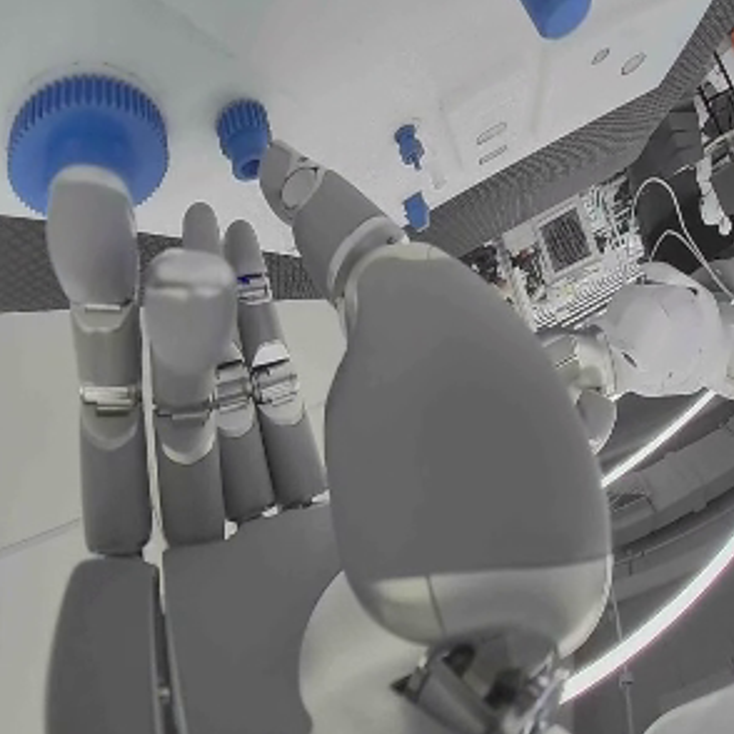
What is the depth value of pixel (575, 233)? 2620 millimetres
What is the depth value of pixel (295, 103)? 120 millimetres
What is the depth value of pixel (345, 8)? 84 millimetres
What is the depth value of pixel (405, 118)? 164 millimetres
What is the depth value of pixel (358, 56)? 108 millimetres
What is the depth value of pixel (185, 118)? 100 millimetres
